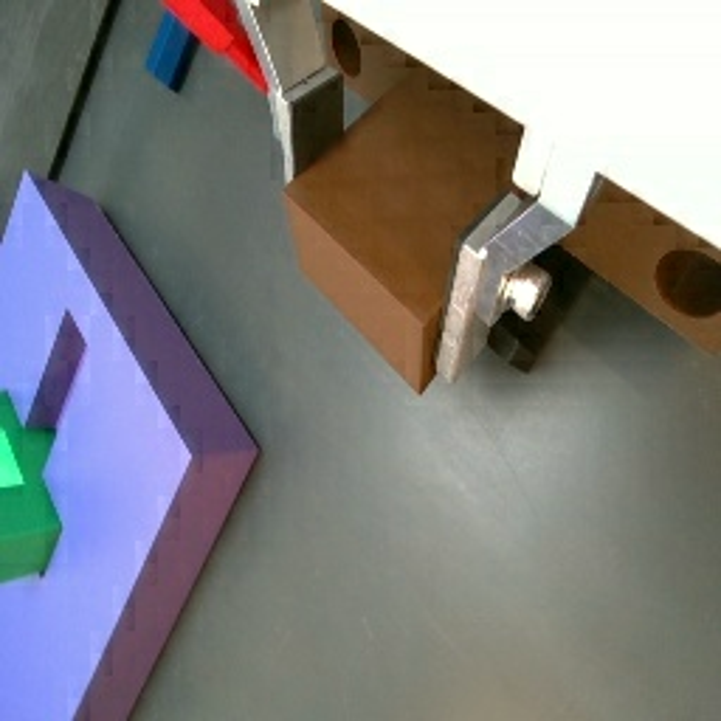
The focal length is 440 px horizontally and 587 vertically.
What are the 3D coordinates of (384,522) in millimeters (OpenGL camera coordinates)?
(16, -59, -220)

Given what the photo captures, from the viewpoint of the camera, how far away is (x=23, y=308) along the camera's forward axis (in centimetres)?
30.2

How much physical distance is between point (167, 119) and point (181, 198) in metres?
0.052

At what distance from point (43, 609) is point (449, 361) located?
28.1cm

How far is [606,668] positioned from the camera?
0.560 feet

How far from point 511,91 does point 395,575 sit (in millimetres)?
183

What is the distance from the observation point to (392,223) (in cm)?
14.7

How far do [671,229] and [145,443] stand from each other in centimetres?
24.0

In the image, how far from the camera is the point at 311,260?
0.163 metres

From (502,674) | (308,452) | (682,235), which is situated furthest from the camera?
(308,452)

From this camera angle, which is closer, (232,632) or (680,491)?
(680,491)

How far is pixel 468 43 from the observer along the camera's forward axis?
0.072m

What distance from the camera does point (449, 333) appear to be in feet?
0.422

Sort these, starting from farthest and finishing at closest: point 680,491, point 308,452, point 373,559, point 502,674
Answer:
point 308,452 → point 373,559 → point 502,674 → point 680,491

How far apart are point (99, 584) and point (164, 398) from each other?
0.294 feet

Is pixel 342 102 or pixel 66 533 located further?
pixel 66 533

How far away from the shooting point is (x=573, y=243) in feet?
0.549

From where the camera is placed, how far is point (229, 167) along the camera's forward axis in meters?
0.288

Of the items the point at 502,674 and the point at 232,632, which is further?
the point at 232,632

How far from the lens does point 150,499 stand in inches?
8.92

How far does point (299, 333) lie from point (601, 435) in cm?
15.5

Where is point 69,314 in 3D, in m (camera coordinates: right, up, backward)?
(-0.181, 0.024, -0.279)

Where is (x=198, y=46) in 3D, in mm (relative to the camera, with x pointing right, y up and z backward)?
(-109, 169, -311)
